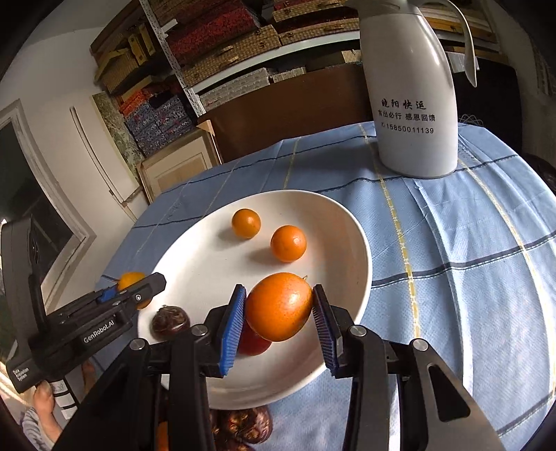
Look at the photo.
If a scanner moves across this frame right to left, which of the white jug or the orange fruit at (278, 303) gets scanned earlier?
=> the white jug
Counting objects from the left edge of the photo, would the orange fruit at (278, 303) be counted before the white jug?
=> yes
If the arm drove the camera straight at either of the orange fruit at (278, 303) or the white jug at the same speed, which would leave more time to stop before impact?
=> the white jug
